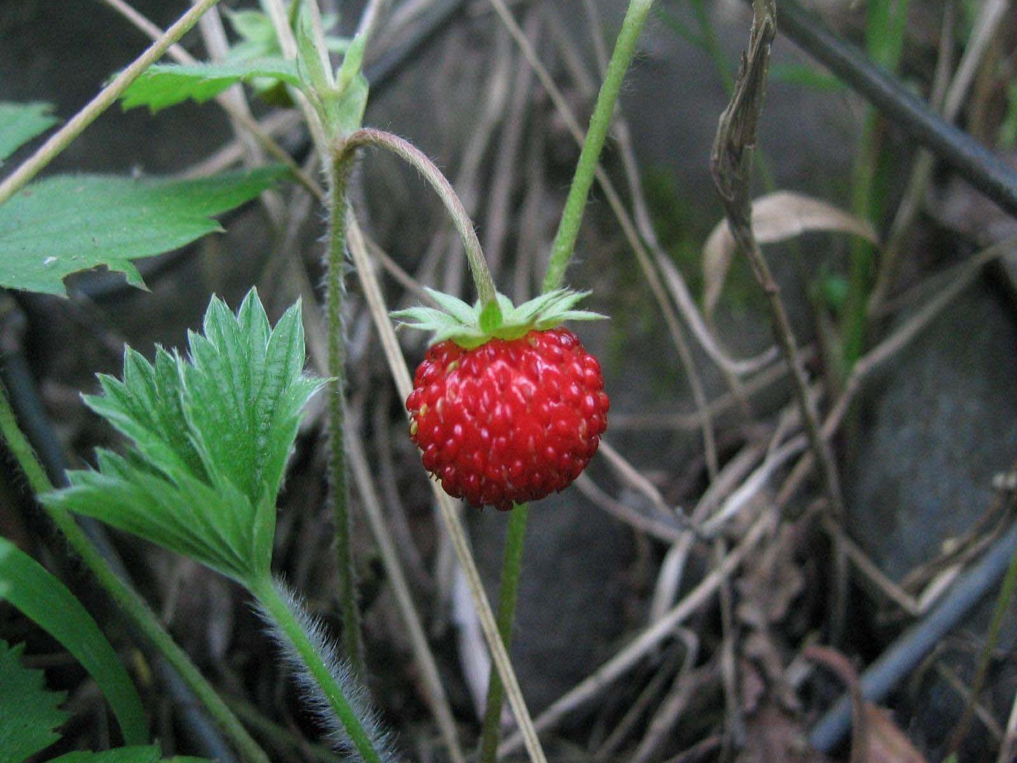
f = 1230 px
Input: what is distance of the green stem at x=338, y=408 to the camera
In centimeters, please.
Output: ~10.2cm
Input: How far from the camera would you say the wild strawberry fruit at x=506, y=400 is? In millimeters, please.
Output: ~82mm
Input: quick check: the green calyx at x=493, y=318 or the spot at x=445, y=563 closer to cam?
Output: the green calyx at x=493, y=318
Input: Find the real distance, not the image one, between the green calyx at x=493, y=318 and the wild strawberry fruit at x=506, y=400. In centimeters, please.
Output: ~0.6cm
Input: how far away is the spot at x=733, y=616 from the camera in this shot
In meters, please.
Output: ~0.127m
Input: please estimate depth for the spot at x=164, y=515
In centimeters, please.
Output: ~8.1cm
